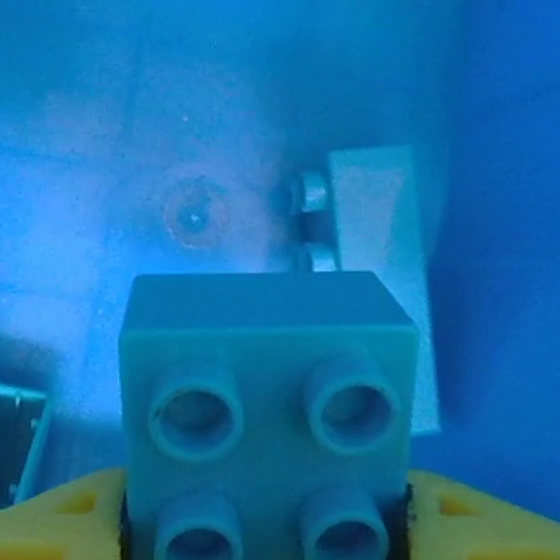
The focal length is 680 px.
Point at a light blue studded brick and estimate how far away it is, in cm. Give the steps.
Pixel: (268, 382)
Endpoints: (128, 474), (405, 474)
Apparent size = 405 - 128 = 277 px
Actual size ≈ 3.0 cm
Distance from the camera = focal length × actual size / apparent size = 680 × 3.0 / 277 = 7.4 cm
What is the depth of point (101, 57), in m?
0.171
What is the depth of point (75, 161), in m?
0.170
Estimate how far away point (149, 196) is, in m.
0.173
